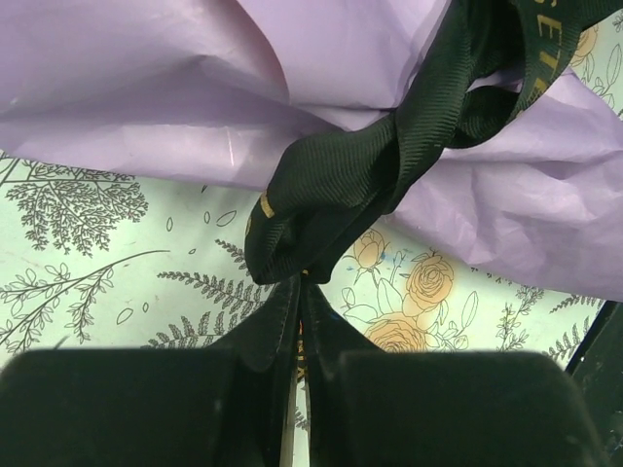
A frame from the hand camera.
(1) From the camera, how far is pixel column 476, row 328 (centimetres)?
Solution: 20.6
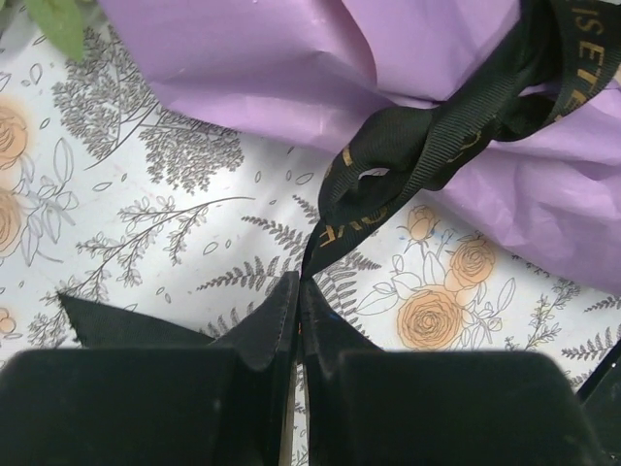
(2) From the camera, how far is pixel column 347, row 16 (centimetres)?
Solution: 11.1
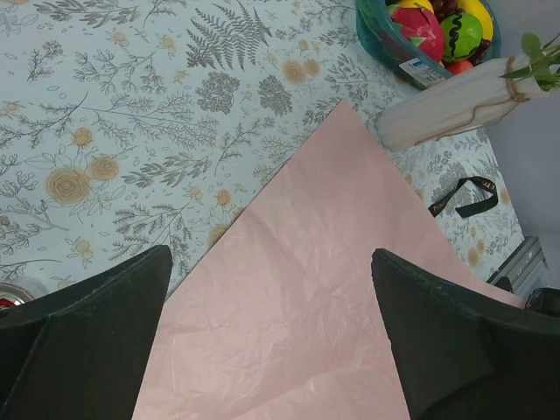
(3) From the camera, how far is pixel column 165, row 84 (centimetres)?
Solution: 42.5
